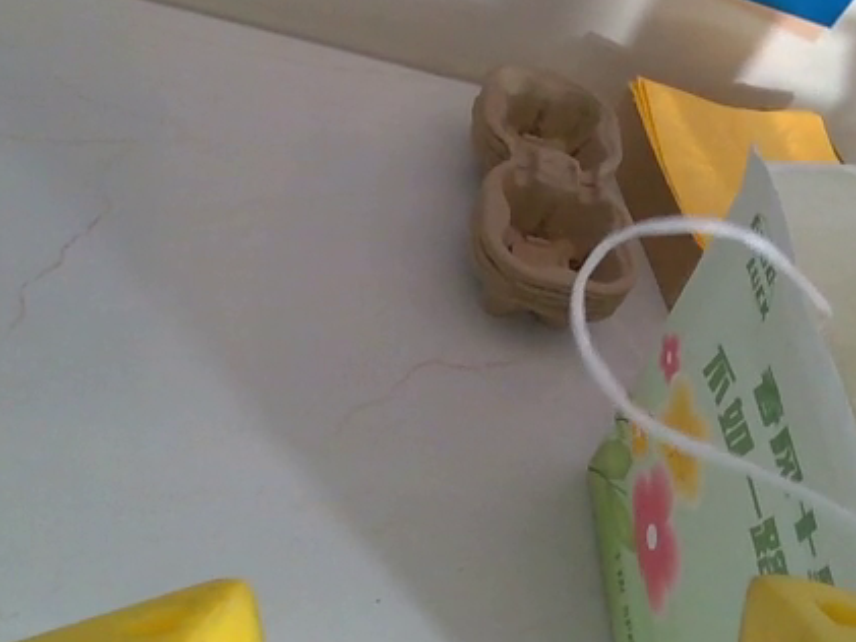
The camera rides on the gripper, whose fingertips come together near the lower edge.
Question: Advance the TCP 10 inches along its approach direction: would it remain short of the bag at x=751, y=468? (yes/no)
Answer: no

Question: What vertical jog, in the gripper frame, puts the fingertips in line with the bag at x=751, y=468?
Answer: 3.5 inches down

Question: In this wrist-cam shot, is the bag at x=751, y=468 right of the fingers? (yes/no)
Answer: yes

